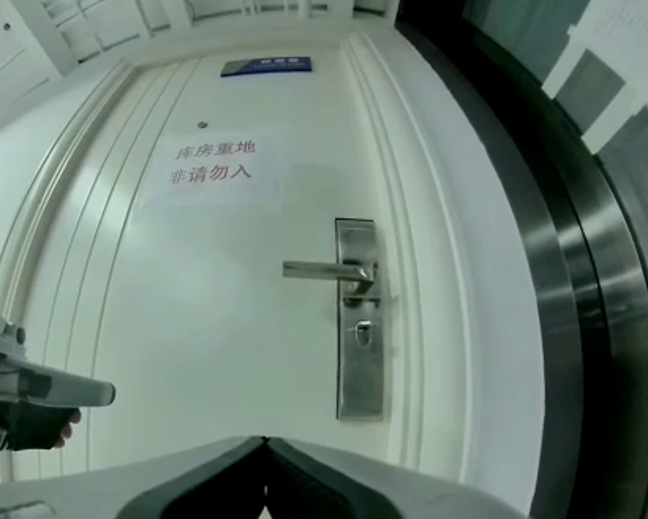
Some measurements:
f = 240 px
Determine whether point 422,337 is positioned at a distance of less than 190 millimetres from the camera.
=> Nope
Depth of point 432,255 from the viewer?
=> 385 millimetres
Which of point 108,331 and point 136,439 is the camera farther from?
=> Point 108,331
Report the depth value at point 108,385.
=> 137 millimetres
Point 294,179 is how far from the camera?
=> 473 millimetres
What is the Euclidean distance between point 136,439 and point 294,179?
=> 555 millimetres
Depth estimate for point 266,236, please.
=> 413 millimetres
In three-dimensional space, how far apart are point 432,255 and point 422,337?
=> 130 millimetres
